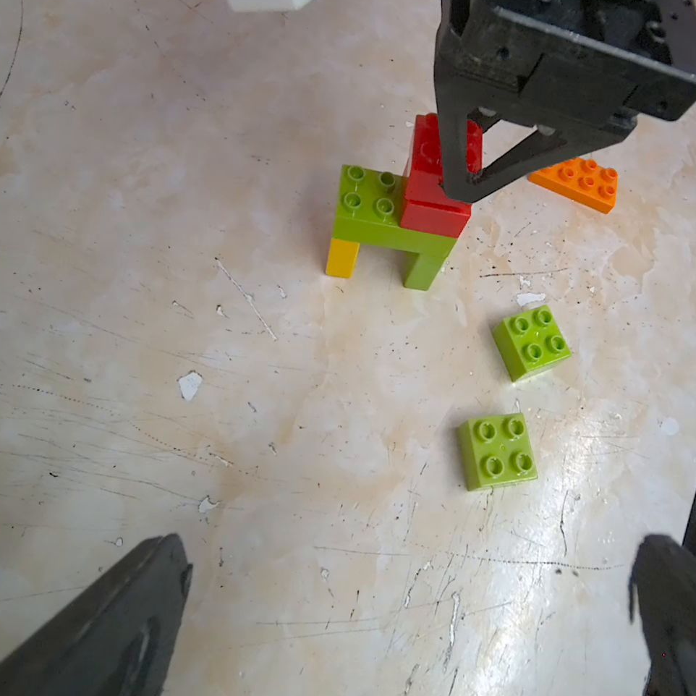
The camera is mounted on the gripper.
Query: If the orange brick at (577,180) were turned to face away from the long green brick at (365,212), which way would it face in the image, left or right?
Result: Right.
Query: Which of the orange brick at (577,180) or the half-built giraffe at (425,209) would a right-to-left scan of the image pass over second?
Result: The half-built giraffe.
